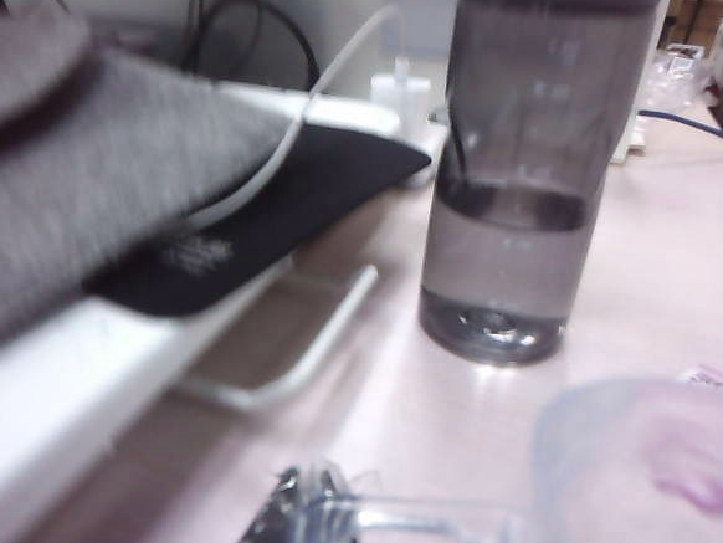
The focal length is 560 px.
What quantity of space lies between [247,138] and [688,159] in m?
0.452

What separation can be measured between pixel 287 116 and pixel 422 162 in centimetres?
8.1

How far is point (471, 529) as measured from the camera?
0.181 meters

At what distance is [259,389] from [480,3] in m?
0.169

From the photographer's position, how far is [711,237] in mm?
381

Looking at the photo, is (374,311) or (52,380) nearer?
(52,380)

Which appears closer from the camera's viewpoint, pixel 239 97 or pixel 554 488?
pixel 554 488

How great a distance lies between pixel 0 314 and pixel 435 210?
0.166 m

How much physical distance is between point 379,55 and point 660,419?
0.401m

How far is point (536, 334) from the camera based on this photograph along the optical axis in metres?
0.252

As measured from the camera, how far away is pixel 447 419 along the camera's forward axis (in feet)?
0.734

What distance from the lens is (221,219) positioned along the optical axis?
0.747 ft

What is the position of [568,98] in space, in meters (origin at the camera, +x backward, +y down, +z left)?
(-0.199, -0.061, -0.073)

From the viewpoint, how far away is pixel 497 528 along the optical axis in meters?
0.182

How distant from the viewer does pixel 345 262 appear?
331 millimetres

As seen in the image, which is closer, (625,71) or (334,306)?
(625,71)

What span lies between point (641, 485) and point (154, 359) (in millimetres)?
163

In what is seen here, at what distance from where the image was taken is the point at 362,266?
32.7 cm

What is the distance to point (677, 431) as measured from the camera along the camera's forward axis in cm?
21.2

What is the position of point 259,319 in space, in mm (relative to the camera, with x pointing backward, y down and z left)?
(-277, 24, 50)

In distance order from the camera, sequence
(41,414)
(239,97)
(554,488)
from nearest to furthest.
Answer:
(41,414), (554,488), (239,97)

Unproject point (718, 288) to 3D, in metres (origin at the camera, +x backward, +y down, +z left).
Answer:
(-0.321, 0.010, -0.202)

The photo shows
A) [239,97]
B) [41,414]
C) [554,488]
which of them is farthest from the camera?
[239,97]
